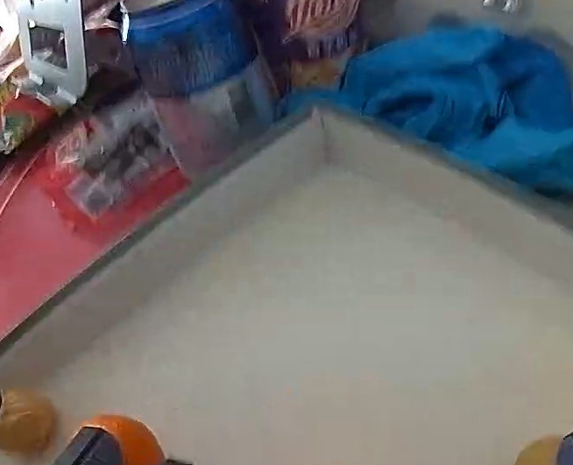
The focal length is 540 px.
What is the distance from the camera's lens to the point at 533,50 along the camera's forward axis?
227mm

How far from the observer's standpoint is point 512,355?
18.4 cm

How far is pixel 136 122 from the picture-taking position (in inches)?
12.99

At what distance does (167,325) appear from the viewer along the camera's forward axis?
236mm

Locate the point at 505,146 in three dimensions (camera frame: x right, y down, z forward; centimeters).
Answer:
(9.5, -3.9, 22.2)

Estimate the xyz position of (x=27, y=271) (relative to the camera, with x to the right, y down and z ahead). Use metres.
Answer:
(-0.156, 0.021, 0.300)

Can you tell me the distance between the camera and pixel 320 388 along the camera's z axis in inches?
7.69

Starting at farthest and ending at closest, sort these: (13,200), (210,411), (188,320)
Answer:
(13,200) > (188,320) > (210,411)

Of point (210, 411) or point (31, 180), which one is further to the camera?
point (31, 180)

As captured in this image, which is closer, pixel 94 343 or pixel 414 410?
pixel 414 410

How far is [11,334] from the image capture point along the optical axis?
0.21 metres

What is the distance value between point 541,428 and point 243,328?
125mm

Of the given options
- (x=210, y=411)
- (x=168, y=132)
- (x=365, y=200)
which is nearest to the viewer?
(x=210, y=411)

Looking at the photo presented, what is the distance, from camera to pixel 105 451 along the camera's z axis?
104 millimetres

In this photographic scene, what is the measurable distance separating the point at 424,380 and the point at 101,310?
14.6 centimetres

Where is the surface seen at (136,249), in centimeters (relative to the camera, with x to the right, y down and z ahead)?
(-6.8, 0.7, 23.9)

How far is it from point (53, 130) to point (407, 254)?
31.8 cm

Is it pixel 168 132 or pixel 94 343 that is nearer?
pixel 94 343

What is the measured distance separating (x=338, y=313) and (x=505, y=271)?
72mm

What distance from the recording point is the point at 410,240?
9.21 inches

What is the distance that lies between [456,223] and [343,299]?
0.06 m

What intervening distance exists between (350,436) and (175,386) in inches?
2.98

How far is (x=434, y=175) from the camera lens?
8.92 inches
